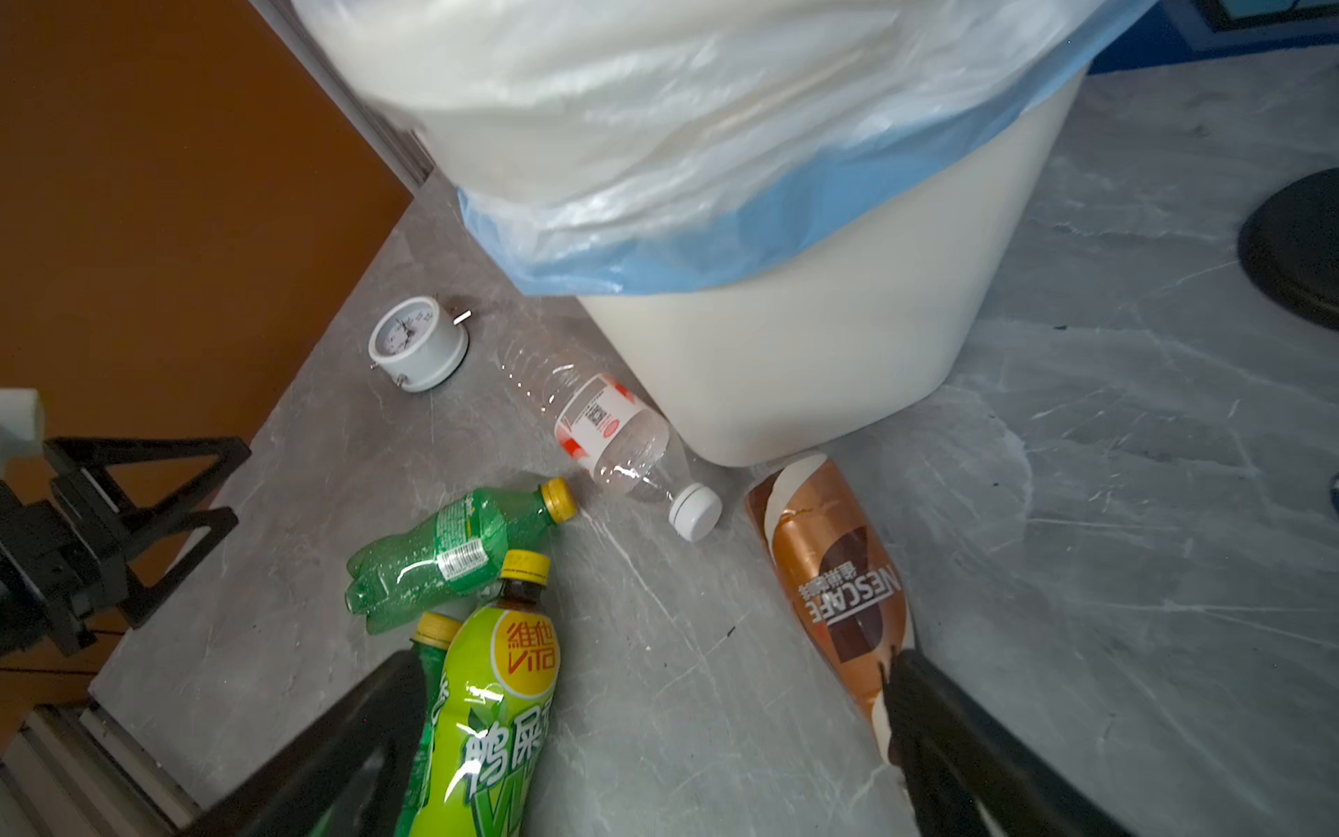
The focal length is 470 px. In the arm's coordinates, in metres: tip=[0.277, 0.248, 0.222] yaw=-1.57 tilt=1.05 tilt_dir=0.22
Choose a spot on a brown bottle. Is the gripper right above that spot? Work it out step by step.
Brown bottle: pixel (839, 577)
Going straight down, the gripper lands at: (778, 697)
Error right in the picture ≈ 0.042 m
Error up in the picture ≈ 0.046 m
Picture right, in the arm's axes = (cos(yaw), sin(yaw)) = (cos(-1.57), sin(-1.57)) = (0.001, -1.000)
Picture up, in the arm's axes = (-sin(yaw), cos(yaw)) = (1.000, 0.001)
Move = error right * picture right + error up * picture up = 0.042 * (0.001, -1.000) + 0.046 * (1.000, 0.001) = (0.046, -0.042) m
Target = tip + move = (0.277, 0.248) + (0.046, -0.042) = (0.323, 0.206) m
Distance to move = sqrt(0.046^2 + (-0.042)^2) = 0.062 m
Lined up (within 0.02 m)? 0.062 >= 0.02, so no
